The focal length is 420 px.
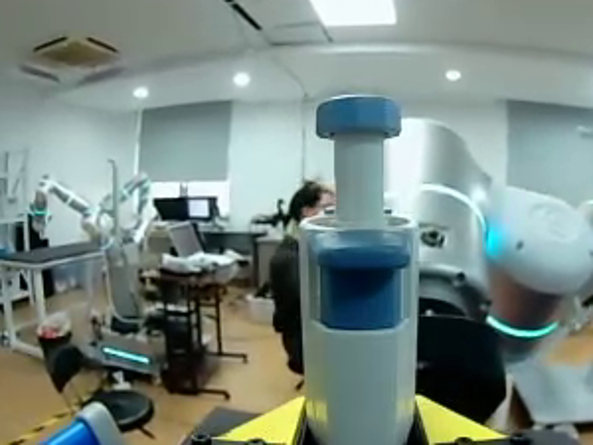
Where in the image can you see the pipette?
[356, 422]

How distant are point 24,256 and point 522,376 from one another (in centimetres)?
364.9

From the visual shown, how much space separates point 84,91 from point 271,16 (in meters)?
2.754

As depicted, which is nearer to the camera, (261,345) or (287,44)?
(261,345)

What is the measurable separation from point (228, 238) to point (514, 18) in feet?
13.993

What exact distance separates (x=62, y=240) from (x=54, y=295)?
2.433ft

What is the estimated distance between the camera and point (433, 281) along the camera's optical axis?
245 mm

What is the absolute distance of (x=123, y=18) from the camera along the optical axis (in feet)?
9.600

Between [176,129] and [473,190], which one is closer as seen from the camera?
[473,190]

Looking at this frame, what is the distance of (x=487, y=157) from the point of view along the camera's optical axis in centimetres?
495.2

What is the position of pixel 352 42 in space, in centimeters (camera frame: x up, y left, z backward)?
(164.7, -47.1, -356.3)

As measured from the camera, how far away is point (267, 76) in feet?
14.893

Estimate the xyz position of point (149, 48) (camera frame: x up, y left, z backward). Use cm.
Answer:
(168.9, 147.8, -368.5)

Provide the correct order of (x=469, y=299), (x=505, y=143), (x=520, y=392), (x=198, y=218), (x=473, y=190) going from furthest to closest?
(x=198, y=218) > (x=505, y=143) > (x=520, y=392) > (x=473, y=190) > (x=469, y=299)

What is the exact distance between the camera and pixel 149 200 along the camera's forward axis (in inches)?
131.44

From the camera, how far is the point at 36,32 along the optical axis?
284.3 centimetres

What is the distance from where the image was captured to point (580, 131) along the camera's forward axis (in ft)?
6.337

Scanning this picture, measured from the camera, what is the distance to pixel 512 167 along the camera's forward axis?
487.3 centimetres
